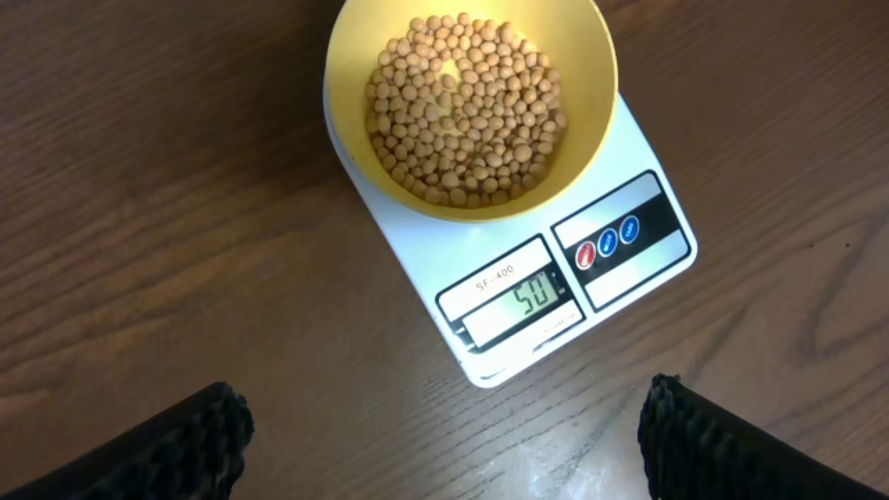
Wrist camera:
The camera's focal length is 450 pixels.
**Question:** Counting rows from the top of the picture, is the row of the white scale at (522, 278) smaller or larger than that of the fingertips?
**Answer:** Smaller.

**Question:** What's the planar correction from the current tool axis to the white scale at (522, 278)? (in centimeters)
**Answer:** 4.1 cm right and 4.9 cm down.

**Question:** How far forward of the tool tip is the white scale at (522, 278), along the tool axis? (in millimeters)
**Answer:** About 142 mm.

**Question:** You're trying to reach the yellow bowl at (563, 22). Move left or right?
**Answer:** Right.

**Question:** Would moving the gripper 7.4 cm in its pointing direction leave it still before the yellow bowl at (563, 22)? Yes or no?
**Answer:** Yes.

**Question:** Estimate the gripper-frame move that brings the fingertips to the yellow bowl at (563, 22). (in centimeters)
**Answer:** 5.5 cm right, 7.6 cm up and 16.8 cm forward.

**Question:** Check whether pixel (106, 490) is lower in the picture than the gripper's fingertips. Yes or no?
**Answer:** Yes.

